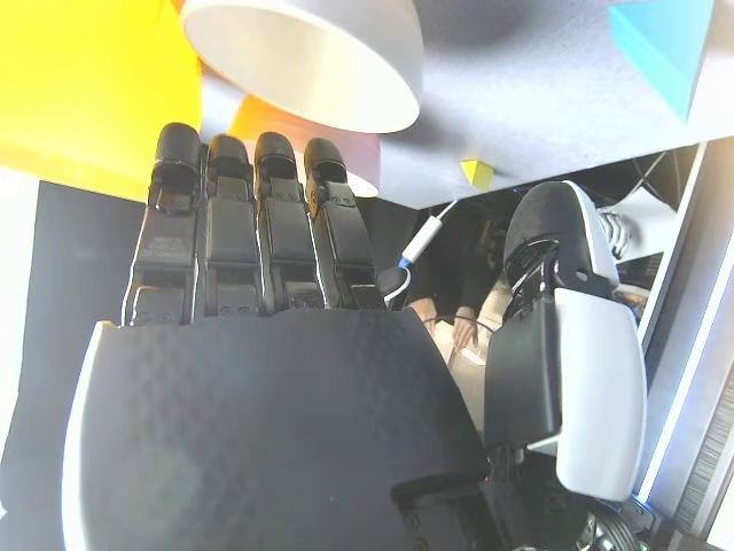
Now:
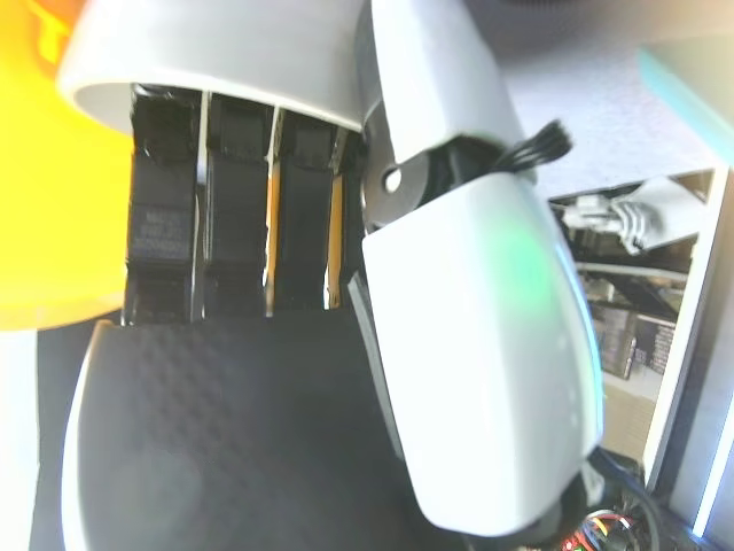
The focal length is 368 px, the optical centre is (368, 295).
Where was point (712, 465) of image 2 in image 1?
[660, 437]
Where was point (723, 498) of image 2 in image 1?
[666, 466]
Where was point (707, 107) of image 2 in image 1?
[658, 55]
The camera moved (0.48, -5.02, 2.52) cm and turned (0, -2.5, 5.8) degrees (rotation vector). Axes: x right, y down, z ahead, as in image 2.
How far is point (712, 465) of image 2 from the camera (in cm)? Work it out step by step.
Match in image 1: (660, 437)
Lens distortion: too large to triangulate
Estimated depth ≈ 34.9 cm
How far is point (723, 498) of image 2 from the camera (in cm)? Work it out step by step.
Match in image 1: (666, 466)
Lens distortion: too large to triangulate
Estimated depth ≈ 33.2 cm
